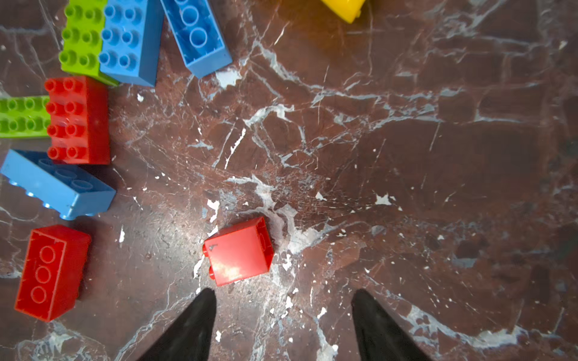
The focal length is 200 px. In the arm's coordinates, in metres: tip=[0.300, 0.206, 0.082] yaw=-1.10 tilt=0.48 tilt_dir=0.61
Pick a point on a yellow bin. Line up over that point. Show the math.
Yellow bin: at (352, 11)
Spot straight below the gripper: (289, 247)
Gap right in the image ≈ 0.041 m
Gap up in the image ≈ 0.151 m
Image right, in the arm's axes = (cos(yaw), sin(yaw)) = (cos(-1.10), sin(-1.10)) = (0.454, -0.891)
Image up, in the arm's axes = (-sin(yaw), cos(yaw)) = (0.891, 0.454)
Move = gap right × image right + gap up × image up = 0.041 × (0.454, -0.891) + 0.151 × (0.891, 0.454) = (0.153, 0.032) m
Target = tip + move = (0.300, 0.206) + (0.153, 0.032) = (0.453, 0.238) m
Distance to move = √(0.153² + 0.032²) = 0.156 m
Lined up already (within 0.02 m)? 0.156 ≥ 0.02, so no
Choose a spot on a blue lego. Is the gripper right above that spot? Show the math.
Blue lego: at (71, 192)
Spot straight below the gripper: (289, 247)
Gap right in the image ≈ -0.160 m
Gap up in the image ≈ 0.042 m
Image right, in the arm's axes = (cos(yaw), sin(yaw)) = (cos(-1.10), sin(-1.10)) = (0.454, -0.891)
Image up, in the arm's axes = (-sin(yaw), cos(yaw)) = (0.891, 0.454)
Move = gap right × image right + gap up × image up = -0.160 × (0.454, -0.891) + 0.042 × (0.891, 0.454) = (-0.035, 0.162) m
Target = tip + move = (0.300, 0.206) + (-0.035, 0.162) = (0.265, 0.368) m
Distance to move = √((-0.035)² + 0.162²) = 0.166 m
Lined up (within 0.02 m)? 0.166 ≥ 0.02, so no
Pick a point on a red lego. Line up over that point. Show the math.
Red lego: at (59, 245)
Spot straight below the gripper: (289, 247)
Gap right in the image ≈ -0.186 m
Gap up in the image ≈ 0.002 m
Image right, in the arm's axes = (cos(yaw), sin(yaw)) = (cos(-1.10), sin(-1.10)) = (0.454, -0.891)
Image up, in the arm's axes = (-sin(yaw), cos(yaw)) = (0.891, 0.454)
Move = gap right × image right + gap up × image up = -0.186 × (0.454, -0.891) + 0.002 × (0.891, 0.454) = (-0.083, 0.167) m
Target = tip + move = (0.300, 0.206) + (-0.083, 0.167) = (0.217, 0.373) m
Distance to move = √((-0.083)² + 0.167²) = 0.186 m
Lined up already (within 0.02 m)? 0.186 ≥ 0.02, so no
